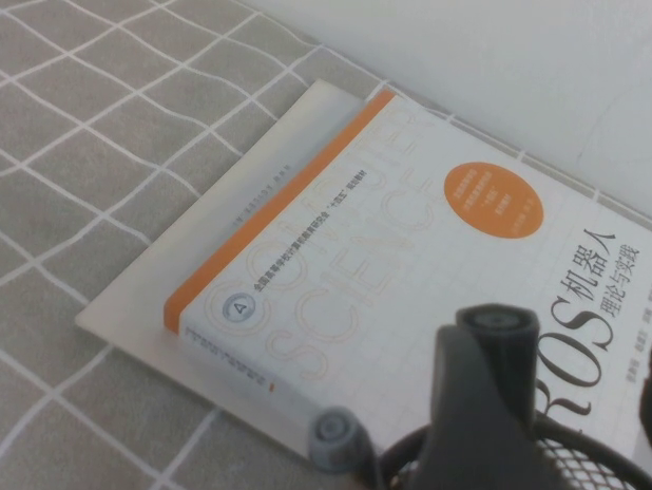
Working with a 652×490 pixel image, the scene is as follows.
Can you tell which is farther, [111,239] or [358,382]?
[111,239]

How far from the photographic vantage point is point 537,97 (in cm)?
37.6

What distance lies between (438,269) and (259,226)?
0.266 ft

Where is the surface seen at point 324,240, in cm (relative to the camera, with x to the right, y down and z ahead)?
(-0.1, -0.2, 27.8)

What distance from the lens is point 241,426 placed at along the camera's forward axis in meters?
0.24

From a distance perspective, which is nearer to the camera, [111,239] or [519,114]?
[111,239]

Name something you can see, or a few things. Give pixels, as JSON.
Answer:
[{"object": "grey-ended pen", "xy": [334, 440]}, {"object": "black-capped marker", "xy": [513, 361]}]

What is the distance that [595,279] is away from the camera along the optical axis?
0.30 m

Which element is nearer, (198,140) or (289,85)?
(198,140)

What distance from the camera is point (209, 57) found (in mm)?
388

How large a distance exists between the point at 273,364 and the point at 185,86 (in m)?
0.20

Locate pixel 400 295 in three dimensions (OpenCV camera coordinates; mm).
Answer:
(31, 21, 267)

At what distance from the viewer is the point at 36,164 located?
0.988 feet

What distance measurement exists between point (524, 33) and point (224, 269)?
221mm

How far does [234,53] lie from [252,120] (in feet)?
0.21

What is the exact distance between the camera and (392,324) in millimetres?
256

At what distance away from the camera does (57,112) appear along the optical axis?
328 millimetres

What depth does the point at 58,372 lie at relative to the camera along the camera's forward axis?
0.23 m
